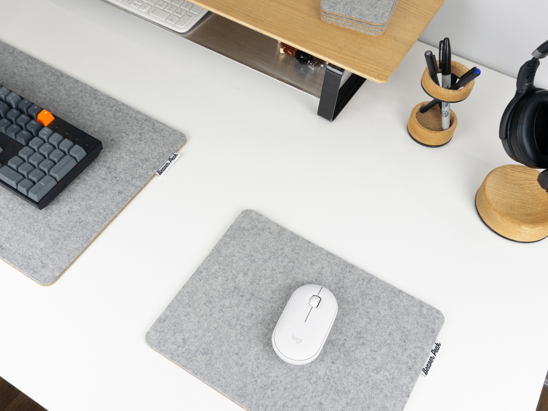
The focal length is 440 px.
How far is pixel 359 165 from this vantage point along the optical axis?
0.65 meters

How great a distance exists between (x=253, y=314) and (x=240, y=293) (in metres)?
0.03

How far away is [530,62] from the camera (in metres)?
0.51

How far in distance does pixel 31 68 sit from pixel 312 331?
0.61 metres

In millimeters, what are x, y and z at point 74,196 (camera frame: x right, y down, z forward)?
(-269, -12, 598)

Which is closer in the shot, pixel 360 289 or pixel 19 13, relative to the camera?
pixel 360 289

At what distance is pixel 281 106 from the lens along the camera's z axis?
2.31ft

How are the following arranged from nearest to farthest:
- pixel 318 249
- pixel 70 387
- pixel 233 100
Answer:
pixel 70 387 < pixel 318 249 < pixel 233 100

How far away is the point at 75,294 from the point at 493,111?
26.3 inches

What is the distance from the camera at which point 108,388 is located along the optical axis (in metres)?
0.48

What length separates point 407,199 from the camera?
62cm

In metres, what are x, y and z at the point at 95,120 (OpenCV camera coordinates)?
(-0.27, -0.13, 0.67)

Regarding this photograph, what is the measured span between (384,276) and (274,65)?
373 millimetres

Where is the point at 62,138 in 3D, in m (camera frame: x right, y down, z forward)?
(-0.29, -0.09, 0.60)

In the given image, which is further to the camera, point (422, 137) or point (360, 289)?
point (422, 137)

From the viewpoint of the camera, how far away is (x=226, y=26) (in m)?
0.75

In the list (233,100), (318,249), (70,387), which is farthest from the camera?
(233,100)

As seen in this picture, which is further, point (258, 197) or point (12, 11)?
point (12, 11)

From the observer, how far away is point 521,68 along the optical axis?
0.52 metres

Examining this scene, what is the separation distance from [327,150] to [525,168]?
0.27 meters

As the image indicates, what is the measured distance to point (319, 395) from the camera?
475 mm

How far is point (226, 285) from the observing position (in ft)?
1.77

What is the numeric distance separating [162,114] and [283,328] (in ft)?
1.28
